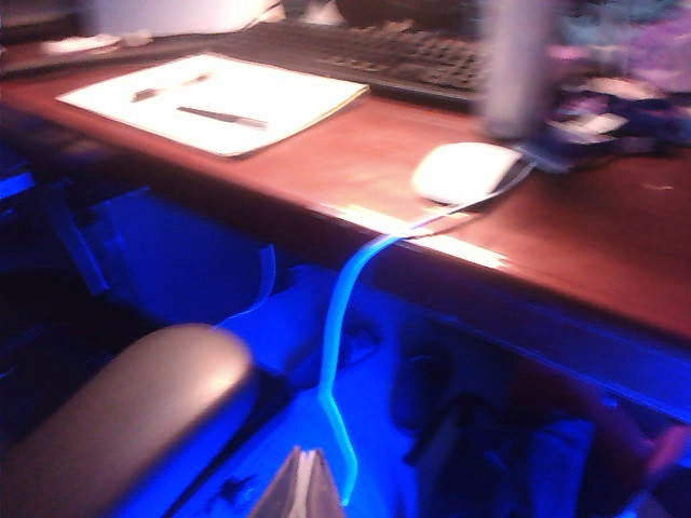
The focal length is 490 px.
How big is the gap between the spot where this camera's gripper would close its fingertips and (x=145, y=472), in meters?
0.234

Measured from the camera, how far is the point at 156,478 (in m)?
0.286

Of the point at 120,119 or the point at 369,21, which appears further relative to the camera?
the point at 369,21

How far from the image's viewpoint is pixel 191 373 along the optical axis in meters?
0.329

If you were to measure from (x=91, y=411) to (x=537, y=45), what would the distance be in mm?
461

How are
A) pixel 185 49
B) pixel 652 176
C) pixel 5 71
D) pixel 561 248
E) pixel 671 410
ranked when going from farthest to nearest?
1. pixel 185 49
2. pixel 5 71
3. pixel 652 176
4. pixel 561 248
5. pixel 671 410

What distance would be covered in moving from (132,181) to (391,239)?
0.323 m

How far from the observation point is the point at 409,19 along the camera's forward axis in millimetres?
832

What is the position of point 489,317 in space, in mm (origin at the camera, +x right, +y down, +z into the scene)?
(96, 41, 350)

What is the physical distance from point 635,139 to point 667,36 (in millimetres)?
195

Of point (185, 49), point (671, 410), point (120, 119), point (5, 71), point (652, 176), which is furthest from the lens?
point (185, 49)

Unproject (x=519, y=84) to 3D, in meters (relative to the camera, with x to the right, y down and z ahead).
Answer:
(0.158, -0.169, 0.472)

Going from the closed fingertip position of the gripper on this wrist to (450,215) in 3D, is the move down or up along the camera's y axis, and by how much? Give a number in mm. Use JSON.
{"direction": "up", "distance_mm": 73}

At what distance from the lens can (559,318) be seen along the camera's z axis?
317 mm

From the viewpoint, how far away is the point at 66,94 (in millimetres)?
613

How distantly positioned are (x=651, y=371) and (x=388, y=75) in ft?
1.507

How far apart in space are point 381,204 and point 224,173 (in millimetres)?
152

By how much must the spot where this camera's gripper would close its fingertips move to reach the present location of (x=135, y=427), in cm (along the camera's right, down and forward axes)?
(-12.2, 6.3, 20.1)

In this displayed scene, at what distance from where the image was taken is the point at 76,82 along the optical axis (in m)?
0.650

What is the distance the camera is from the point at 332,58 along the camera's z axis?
666 mm

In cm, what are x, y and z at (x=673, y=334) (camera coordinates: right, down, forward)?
(18.3, 4.2, 28.3)

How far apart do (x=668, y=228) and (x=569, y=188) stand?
8.2cm

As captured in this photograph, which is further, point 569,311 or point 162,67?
point 162,67

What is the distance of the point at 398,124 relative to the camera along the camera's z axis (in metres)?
0.540

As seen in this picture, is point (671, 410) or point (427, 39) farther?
point (427, 39)

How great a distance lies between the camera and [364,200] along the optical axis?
0.406 metres

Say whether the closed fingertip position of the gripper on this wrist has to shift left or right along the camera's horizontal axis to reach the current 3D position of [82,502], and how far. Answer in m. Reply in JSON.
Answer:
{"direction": "left", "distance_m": 0.136}
